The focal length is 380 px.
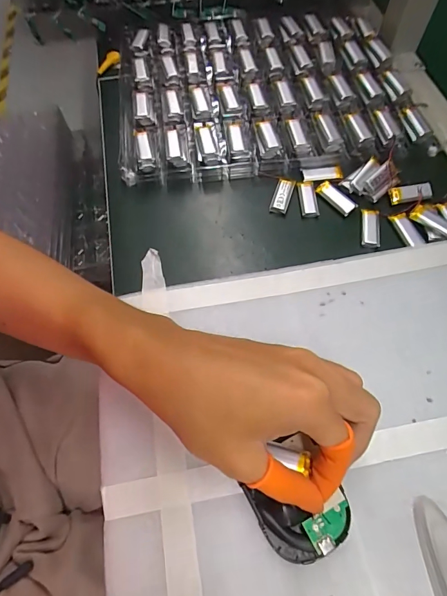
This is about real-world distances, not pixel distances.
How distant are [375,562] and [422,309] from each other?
0.177 meters

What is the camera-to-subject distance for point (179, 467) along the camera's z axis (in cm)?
24.4

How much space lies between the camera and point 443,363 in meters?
0.277

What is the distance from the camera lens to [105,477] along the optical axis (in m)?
0.243

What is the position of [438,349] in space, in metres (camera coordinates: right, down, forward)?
(0.161, 0.038, 0.282)

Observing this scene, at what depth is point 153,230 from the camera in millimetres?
347

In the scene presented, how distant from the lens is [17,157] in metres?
0.628

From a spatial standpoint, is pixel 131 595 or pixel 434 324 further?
pixel 434 324

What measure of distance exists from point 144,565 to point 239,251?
0.237 meters

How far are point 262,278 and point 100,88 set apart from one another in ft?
1.135

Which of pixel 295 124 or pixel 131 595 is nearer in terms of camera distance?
pixel 131 595

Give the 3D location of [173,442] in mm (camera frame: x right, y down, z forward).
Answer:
(-33, 96, 249)

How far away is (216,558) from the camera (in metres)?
0.223

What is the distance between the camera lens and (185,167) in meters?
0.360

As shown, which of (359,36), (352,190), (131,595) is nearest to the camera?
(131,595)

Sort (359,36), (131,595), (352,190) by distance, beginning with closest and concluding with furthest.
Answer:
1. (131,595)
2. (352,190)
3. (359,36)

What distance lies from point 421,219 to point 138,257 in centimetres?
25.6

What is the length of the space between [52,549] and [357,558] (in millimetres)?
270

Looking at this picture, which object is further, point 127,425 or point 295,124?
point 295,124

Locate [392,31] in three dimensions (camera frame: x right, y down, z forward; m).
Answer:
(0.203, -0.320, 0.453)

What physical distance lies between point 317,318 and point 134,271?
159mm

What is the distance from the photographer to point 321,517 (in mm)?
224

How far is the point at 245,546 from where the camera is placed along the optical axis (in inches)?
8.93
